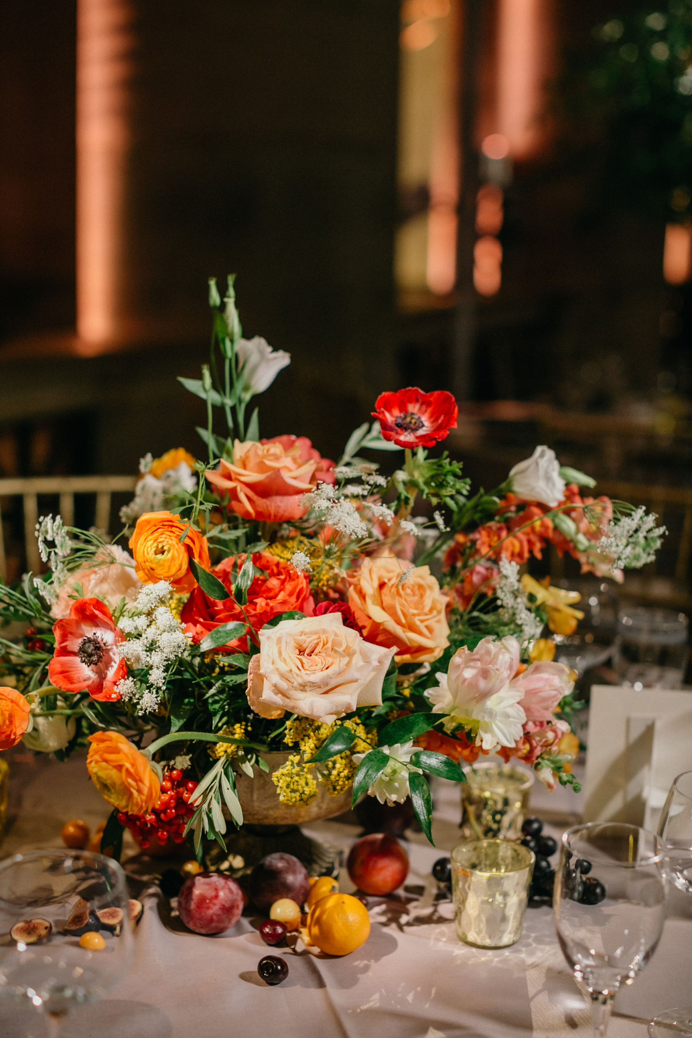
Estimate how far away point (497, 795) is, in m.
1.020
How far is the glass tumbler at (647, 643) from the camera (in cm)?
128.4
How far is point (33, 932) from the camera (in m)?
0.649
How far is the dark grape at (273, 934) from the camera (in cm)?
84.8
